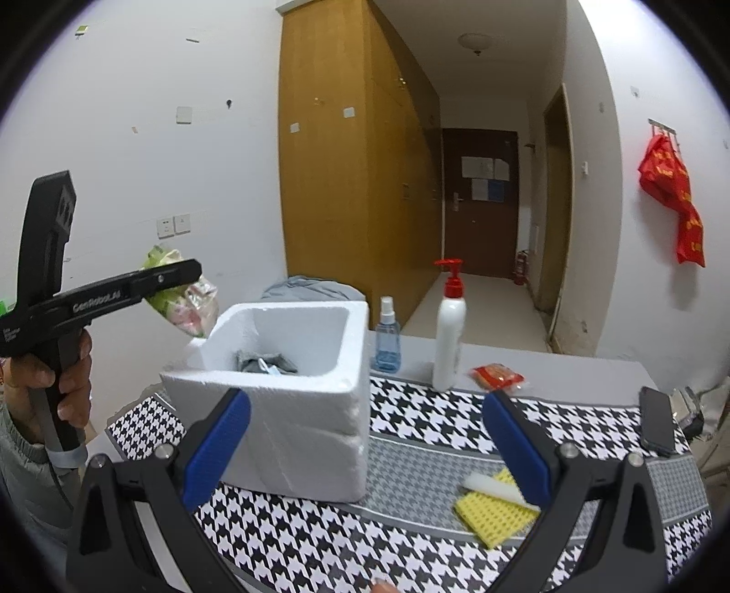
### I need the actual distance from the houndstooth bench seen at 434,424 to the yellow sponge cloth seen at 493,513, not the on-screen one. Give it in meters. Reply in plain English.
A straight line from the houndstooth bench seen at 434,424 to the yellow sponge cloth seen at 493,513 would be 0.160 meters long.

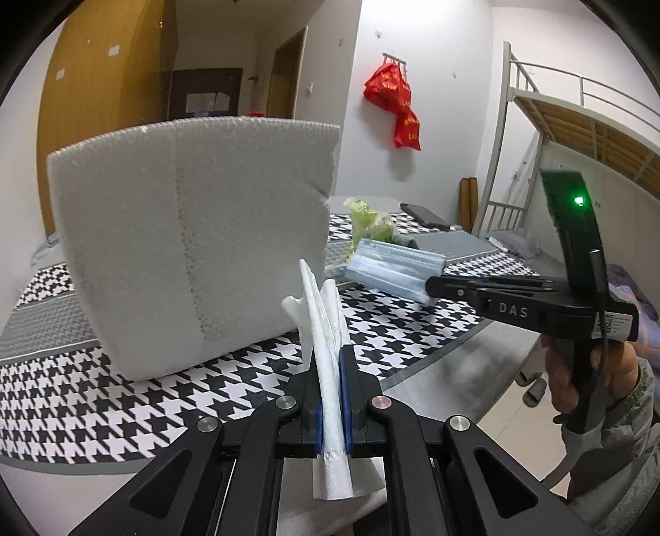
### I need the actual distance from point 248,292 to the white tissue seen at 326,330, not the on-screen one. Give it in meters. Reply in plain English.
A straight line from point 248,292 to the white tissue seen at 326,330 would be 0.071 meters long.

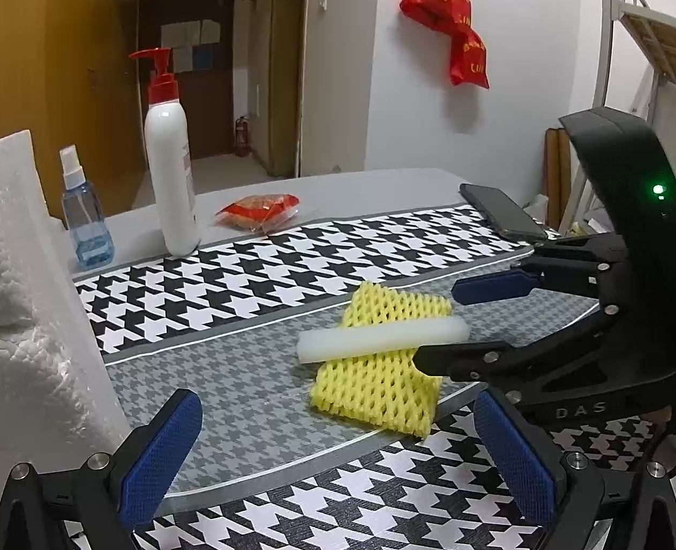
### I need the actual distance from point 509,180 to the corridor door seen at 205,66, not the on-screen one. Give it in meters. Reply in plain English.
A straight line from point 509,180 to the corridor door seen at 205,66 would be 3.182 meters long.

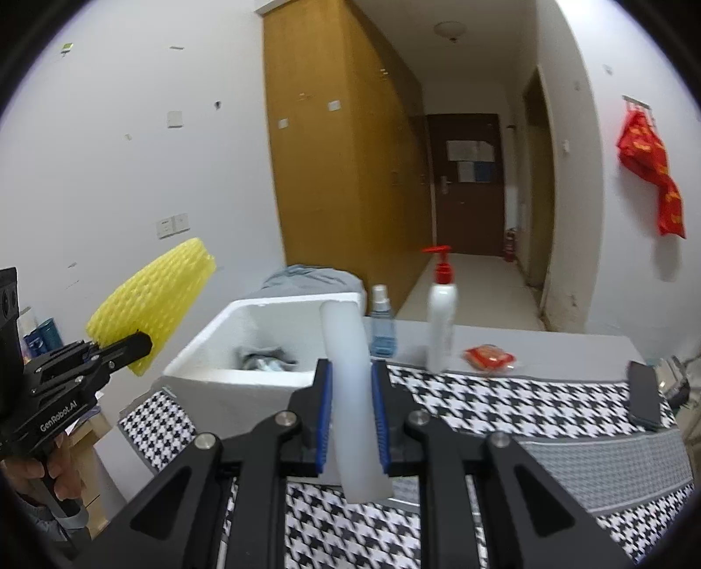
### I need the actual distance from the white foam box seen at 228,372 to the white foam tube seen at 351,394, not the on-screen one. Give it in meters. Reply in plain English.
A straight line from the white foam box seen at 228,372 to the white foam tube seen at 351,394 would be 0.138 meters long.

